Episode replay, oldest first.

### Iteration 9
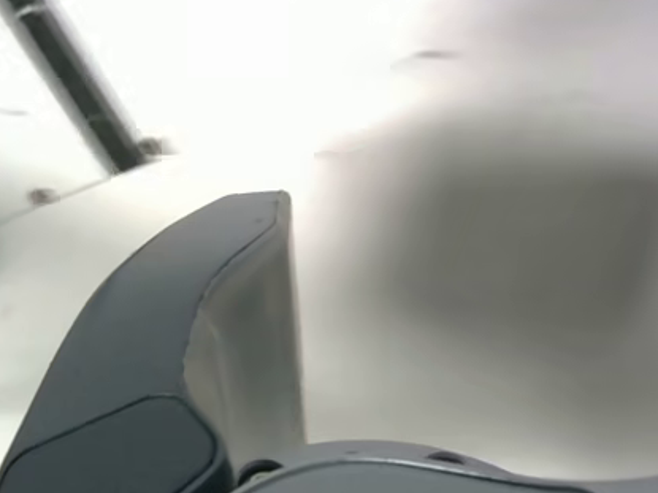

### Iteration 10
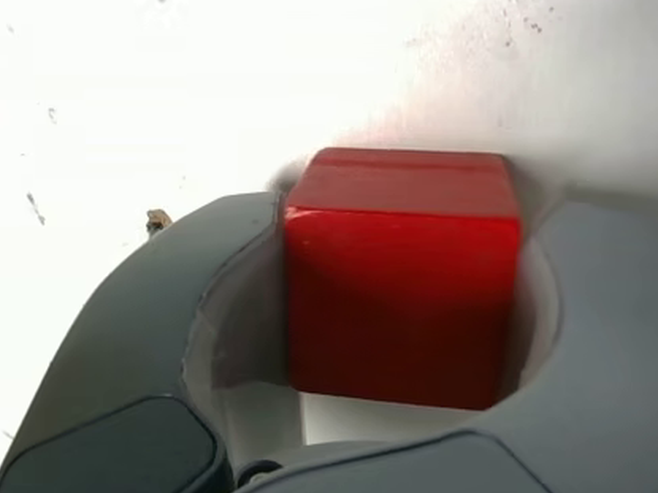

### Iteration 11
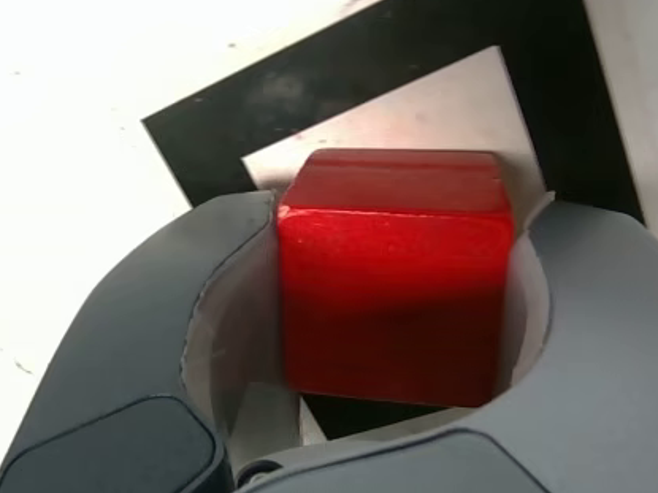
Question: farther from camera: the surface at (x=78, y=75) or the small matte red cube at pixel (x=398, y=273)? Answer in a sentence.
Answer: The more distant is the surface at (x=78, y=75).

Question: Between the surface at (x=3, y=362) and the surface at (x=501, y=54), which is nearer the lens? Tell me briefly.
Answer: The surface at (x=501, y=54), I think.

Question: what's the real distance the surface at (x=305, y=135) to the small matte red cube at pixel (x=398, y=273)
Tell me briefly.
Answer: About 1.9 inches, straight-line.

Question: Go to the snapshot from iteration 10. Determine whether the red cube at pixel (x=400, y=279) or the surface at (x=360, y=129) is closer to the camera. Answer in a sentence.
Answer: It looks like the red cube at pixel (x=400, y=279) is nearer.

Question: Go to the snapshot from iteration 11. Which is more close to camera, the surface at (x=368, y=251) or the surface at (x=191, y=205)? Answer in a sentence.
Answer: The surface at (x=368, y=251) is nearer the lens.

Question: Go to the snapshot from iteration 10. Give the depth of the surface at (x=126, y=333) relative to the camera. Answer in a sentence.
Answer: It's 3.3 inches away.

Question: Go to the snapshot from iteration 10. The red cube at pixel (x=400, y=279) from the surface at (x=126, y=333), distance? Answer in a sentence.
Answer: My estimate is 1.9 inches.

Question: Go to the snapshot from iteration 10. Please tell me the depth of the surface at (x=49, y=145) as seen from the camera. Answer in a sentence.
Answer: It's about 6.1 inches away.

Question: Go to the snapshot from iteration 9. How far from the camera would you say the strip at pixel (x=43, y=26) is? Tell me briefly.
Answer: 8.6 inches, roughly.

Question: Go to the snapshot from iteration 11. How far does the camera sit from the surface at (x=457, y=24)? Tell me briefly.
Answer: Roughly 5.1 inches from the viewpoint.

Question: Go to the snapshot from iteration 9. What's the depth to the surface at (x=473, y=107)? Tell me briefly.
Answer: Close to 8.4 inches.

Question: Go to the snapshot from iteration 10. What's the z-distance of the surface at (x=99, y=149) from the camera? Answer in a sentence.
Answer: Its depth is about 6.0 inches.

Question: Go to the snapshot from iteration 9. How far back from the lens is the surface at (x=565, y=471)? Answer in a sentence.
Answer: It's 12.0 inches away.

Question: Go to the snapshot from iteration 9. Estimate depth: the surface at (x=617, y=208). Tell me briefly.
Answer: About 8.9 inches.

